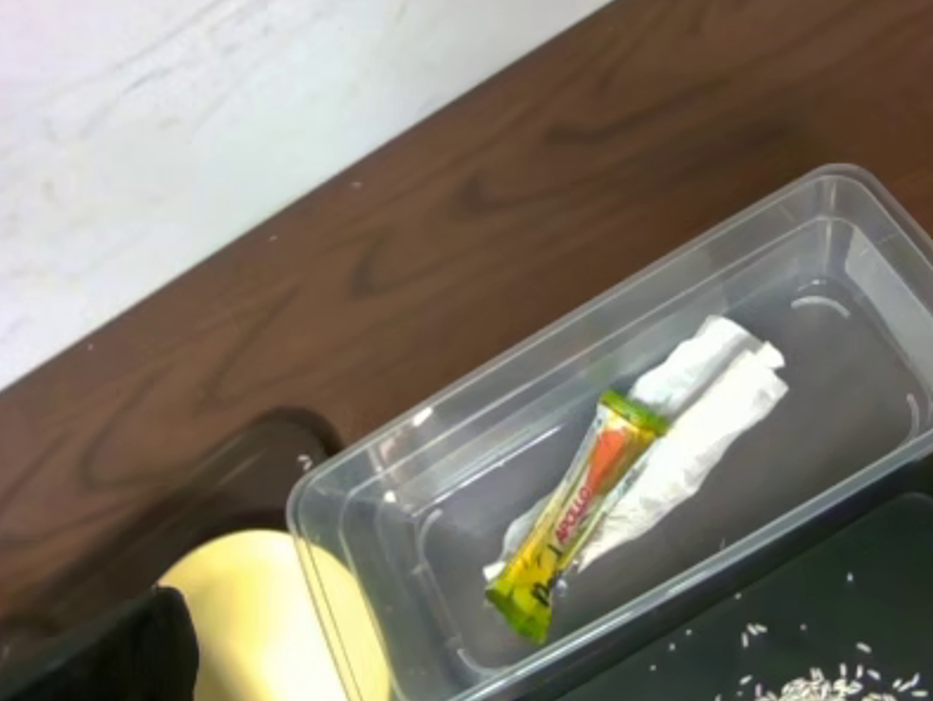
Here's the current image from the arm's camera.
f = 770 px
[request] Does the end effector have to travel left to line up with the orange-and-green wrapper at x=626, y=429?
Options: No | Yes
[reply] No
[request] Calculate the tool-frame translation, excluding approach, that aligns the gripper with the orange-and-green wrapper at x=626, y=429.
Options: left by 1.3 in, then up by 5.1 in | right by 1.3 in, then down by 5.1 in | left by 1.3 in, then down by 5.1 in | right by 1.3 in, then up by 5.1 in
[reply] right by 1.3 in, then down by 5.1 in
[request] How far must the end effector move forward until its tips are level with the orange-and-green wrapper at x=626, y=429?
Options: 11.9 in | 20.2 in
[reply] 11.9 in
